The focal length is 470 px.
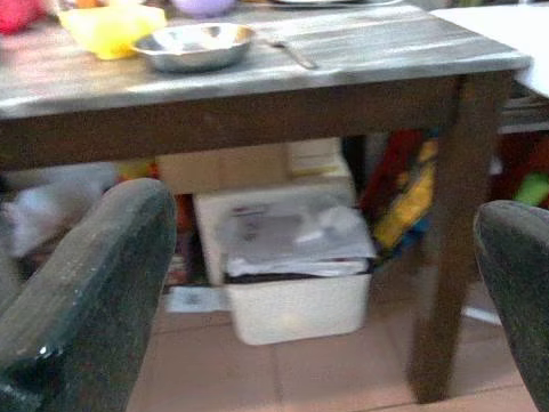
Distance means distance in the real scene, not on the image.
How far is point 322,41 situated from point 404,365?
725mm

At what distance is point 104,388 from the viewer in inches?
2.79

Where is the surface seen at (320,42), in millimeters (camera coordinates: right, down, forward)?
(64, -228, 631)

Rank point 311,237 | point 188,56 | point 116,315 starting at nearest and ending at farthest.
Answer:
1. point 116,315
2. point 188,56
3. point 311,237

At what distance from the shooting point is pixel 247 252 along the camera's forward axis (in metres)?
0.969

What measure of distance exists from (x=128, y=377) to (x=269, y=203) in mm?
1020

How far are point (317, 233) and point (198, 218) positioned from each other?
1.038 ft

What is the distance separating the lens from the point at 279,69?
0.535 m

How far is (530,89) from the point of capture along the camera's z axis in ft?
1.824

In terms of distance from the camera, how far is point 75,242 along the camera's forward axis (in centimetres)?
7.4

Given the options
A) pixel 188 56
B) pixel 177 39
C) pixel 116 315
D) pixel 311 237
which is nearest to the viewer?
pixel 116 315

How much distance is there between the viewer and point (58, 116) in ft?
1.728

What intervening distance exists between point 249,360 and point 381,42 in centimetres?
75.4

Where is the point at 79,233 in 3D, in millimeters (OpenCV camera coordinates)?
(-31, 4, 77)

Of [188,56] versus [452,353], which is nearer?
[188,56]

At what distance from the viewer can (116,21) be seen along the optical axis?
58.2 cm

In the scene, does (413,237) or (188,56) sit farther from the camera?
(413,237)

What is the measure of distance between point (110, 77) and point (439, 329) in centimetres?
67.5

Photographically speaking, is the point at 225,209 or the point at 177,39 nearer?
the point at 177,39

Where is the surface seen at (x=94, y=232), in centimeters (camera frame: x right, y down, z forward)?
(-2.9, 0.4, 7.6)

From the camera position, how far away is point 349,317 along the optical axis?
107.5 cm

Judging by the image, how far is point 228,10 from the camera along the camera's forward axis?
882 mm

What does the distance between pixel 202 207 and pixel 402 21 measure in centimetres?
61.5
